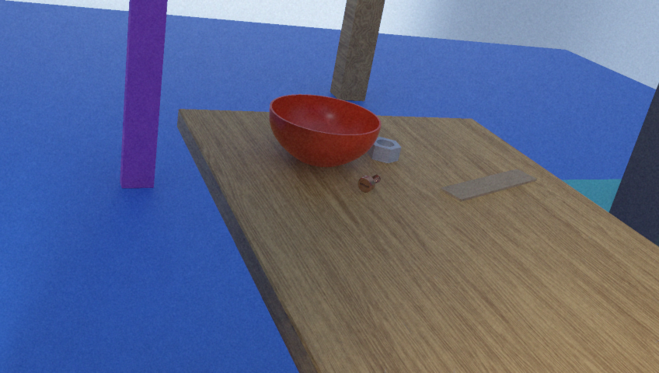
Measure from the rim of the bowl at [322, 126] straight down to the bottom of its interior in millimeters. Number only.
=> 56
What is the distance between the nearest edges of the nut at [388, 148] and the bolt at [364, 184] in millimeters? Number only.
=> 79
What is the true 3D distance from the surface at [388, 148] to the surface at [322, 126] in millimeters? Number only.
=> 98
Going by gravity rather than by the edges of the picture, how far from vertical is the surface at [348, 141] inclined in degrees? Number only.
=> 4
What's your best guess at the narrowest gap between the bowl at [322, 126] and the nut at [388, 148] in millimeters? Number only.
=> 15
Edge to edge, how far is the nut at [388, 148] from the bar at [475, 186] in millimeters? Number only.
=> 88
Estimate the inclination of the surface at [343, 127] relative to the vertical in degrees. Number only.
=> 33
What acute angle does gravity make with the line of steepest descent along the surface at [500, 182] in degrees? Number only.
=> 90
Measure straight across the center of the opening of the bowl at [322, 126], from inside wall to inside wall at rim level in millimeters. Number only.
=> 139
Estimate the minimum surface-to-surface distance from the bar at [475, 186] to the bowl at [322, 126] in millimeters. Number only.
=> 101
